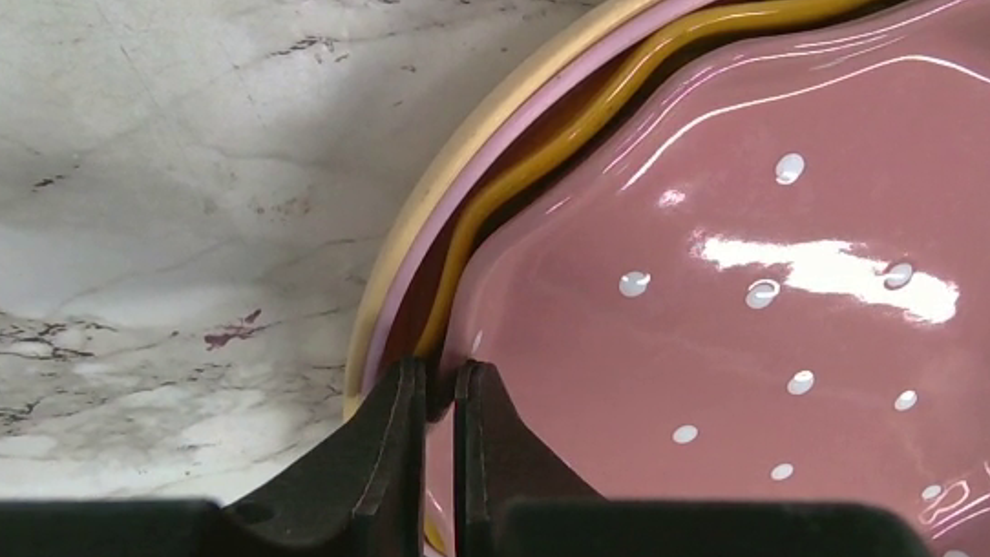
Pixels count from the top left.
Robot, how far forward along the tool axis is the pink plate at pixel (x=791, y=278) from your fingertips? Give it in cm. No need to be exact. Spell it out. Three centimetres
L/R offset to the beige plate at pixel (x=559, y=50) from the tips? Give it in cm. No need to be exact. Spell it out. Two centimetres right
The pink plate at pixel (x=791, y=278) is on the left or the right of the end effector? Right
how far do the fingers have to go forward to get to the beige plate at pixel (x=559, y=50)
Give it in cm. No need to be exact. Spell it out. Three centimetres
